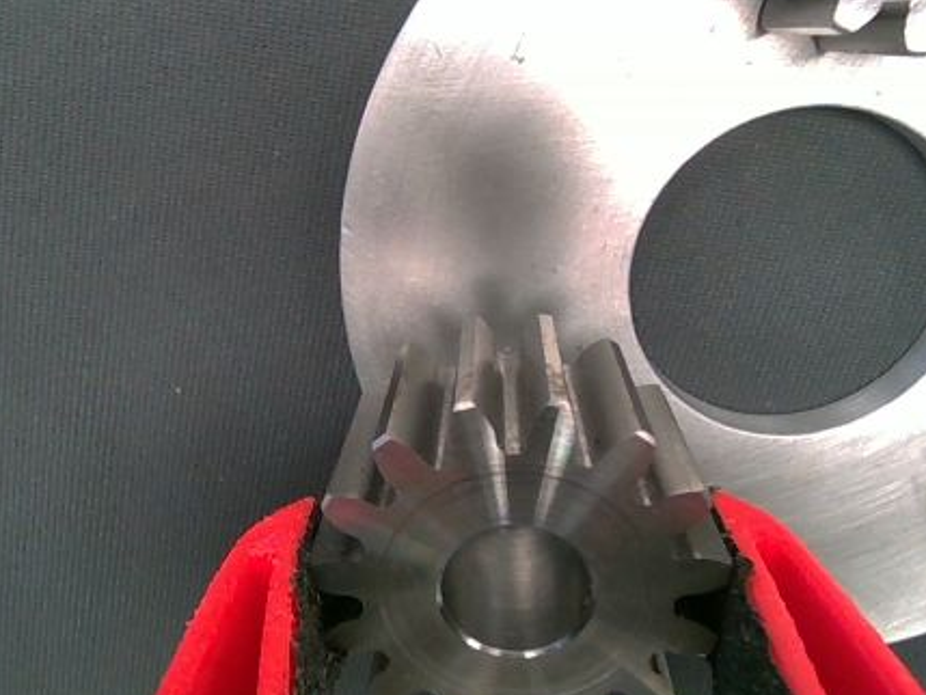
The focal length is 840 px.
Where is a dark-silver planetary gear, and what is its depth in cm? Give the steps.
Pixel: (516, 503)
Opposite edges: (360, 607), (691, 460)
Apparent span = √((691 - 360)² + (607 - 460)²) = 362 px
Real span ≈ 3.7 cm
Depth = focal length × real span / apparent span = 840 × 3.7 / 362 = 8.6 cm
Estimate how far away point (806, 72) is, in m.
0.108
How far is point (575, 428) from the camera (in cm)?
8.2
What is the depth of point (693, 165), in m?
0.120
